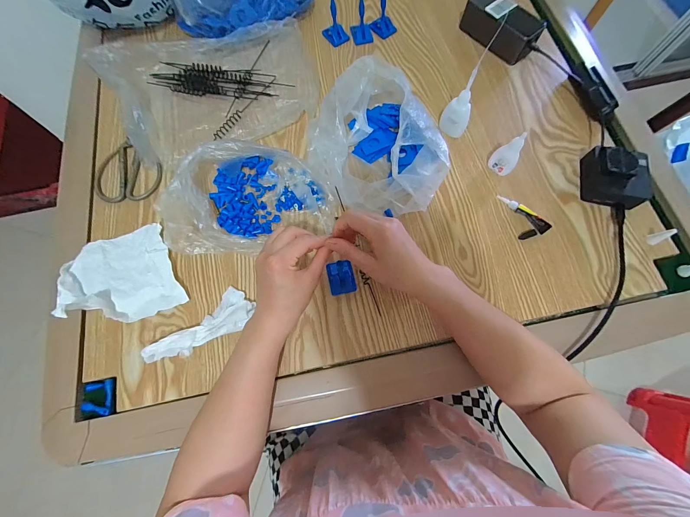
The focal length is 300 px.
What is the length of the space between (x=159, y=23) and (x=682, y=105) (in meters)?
1.137

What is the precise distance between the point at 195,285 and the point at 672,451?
1.439 metres

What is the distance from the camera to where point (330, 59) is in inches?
20.99

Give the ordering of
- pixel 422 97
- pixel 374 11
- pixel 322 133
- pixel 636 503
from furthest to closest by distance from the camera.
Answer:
pixel 374 11, pixel 422 97, pixel 322 133, pixel 636 503

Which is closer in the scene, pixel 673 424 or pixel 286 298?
pixel 286 298

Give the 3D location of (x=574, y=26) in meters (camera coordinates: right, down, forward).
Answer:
(0.432, -0.437, 0.565)

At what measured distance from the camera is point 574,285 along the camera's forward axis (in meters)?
0.400

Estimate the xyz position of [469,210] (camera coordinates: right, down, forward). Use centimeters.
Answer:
(18.2, -7.0, 43.9)

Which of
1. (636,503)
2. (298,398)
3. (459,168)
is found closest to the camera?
(636,503)

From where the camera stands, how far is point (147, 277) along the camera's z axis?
404 millimetres

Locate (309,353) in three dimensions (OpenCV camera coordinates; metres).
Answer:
(-0.045, 0.120, 0.377)

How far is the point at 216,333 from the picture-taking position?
36.9 cm

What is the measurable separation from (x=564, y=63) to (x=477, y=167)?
264 millimetres

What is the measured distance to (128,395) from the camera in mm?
363

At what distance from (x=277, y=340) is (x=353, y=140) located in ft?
1.057

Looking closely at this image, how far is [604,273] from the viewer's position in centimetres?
40.7

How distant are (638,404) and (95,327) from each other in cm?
154.5

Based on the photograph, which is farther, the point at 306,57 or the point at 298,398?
the point at 306,57

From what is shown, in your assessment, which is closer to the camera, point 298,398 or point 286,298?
point 286,298

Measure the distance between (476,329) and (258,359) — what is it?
0.237 meters

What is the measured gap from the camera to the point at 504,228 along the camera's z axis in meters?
0.428

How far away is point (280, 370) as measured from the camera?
373 millimetres

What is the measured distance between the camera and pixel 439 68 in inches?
20.48
